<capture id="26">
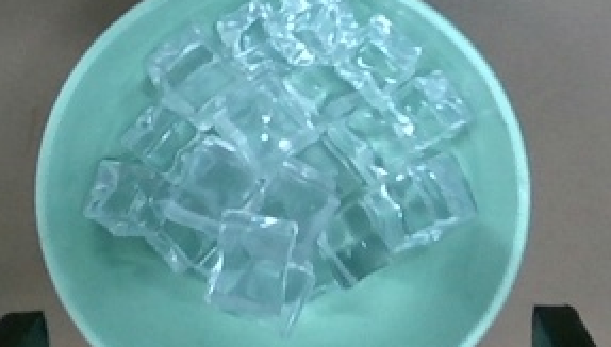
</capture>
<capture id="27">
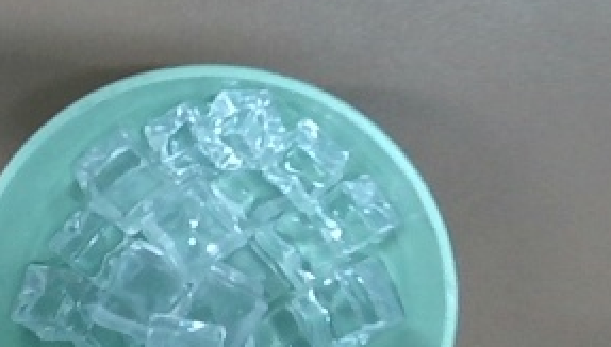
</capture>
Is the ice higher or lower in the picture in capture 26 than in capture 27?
higher
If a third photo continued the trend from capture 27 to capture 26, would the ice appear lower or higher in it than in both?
higher
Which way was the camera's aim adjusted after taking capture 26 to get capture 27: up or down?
up
